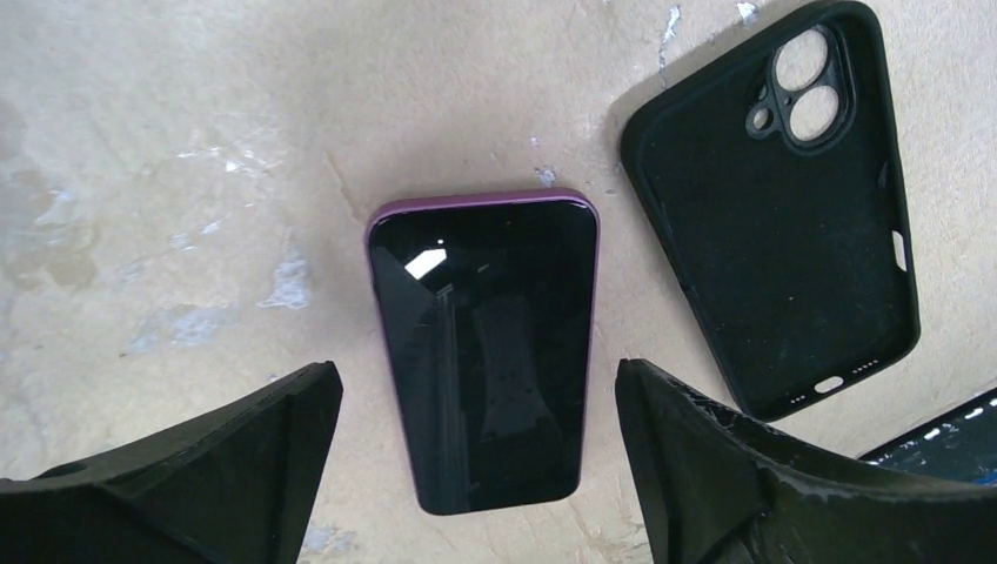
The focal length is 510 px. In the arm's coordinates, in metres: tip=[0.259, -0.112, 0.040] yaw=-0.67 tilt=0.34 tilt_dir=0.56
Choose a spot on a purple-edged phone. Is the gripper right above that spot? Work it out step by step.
Purple-edged phone: at (482, 259)
Spot straight below the gripper: (474, 328)
Gap right in the picture: about 0.003 m
Gap up in the picture: about 0.025 m
Picture right, in the arm's axes = (cos(yaw), sin(yaw)) = (cos(-0.67), sin(-0.67)) = (0.784, -0.621)
Picture up, in the arm's axes = (-sin(yaw), cos(yaw)) = (0.621, 0.784)
Move = gap right * picture right + gap up * picture up = 0.003 * (0.784, -0.621) + 0.025 * (0.621, 0.784) = (0.018, 0.018) m
Goal = tip + move = (0.259, -0.112) + (0.018, 0.018) = (0.277, -0.094) m
Distance to move = sqrt(0.018^2 + 0.018^2) = 0.025 m
Lined up (within 0.02 m)? 0.025 >= 0.02, so no
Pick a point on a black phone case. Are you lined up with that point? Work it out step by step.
Black phone case: at (777, 210)
Spot straight below the gripper: (474, 328)
Gap right in the picture: about 0.102 m
Gap up in the picture: about 0.035 m
Picture right, in the arm's axes = (cos(yaw), sin(yaw)) = (cos(-0.67), sin(-0.67)) = (0.784, -0.621)
Picture up, in the arm's axes = (-sin(yaw), cos(yaw)) = (0.621, 0.784)
Move = gap right * picture right + gap up * picture up = 0.102 * (0.784, -0.621) + 0.035 * (0.621, 0.784) = (0.102, -0.036) m
Goal = tip + move = (0.259, -0.112) + (0.102, -0.036) = (0.361, -0.148) m
Distance to move = sqrt(0.102^2 + (-0.036)^2) = 0.108 m
Lined up (within 0.02 m)? 0.108 >= 0.02, so no
